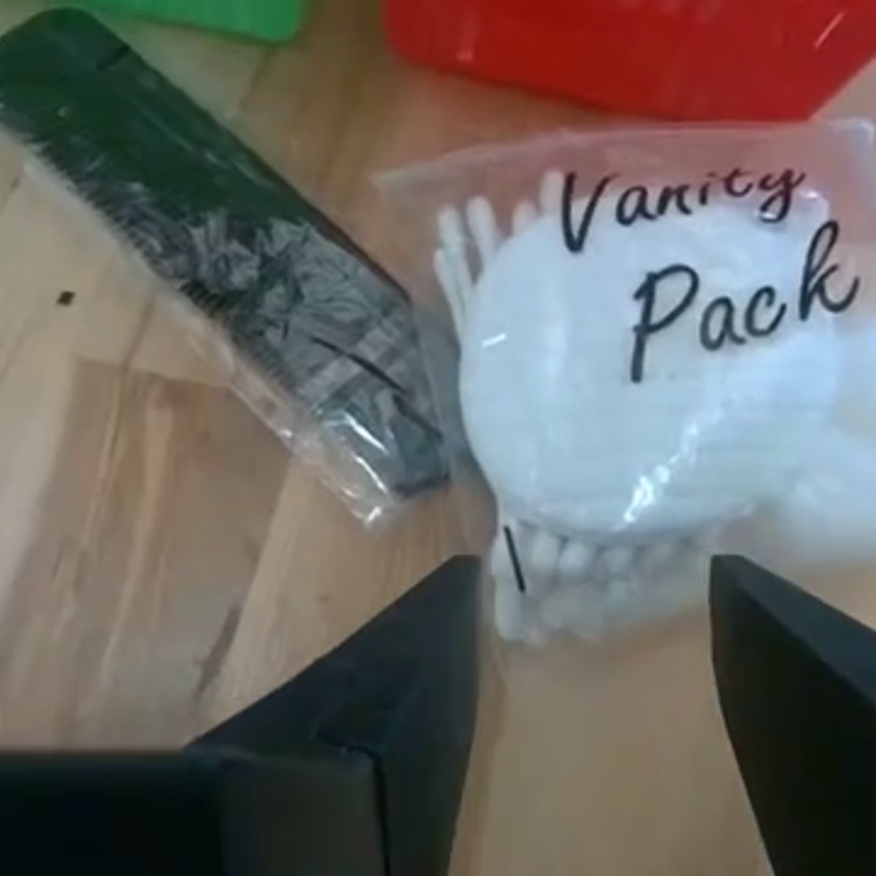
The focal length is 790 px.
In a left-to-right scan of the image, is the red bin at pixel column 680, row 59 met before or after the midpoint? After.
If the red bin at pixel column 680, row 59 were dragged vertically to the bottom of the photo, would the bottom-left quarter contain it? No.
